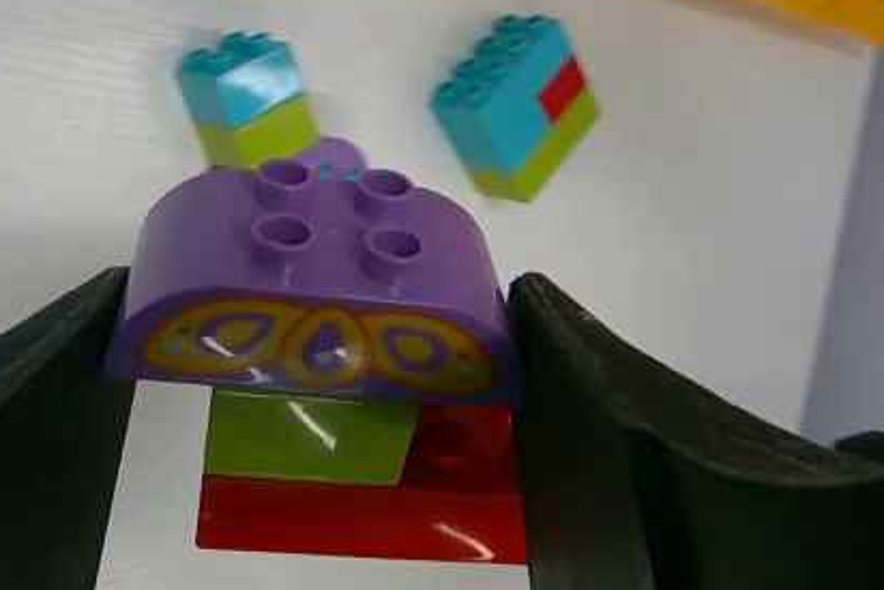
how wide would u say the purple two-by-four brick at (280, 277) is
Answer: 3.3 centimetres.
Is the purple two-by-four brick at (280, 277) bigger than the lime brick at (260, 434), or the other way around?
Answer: The purple two-by-four brick.
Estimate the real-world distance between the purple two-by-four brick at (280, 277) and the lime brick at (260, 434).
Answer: 2.9 centimetres.
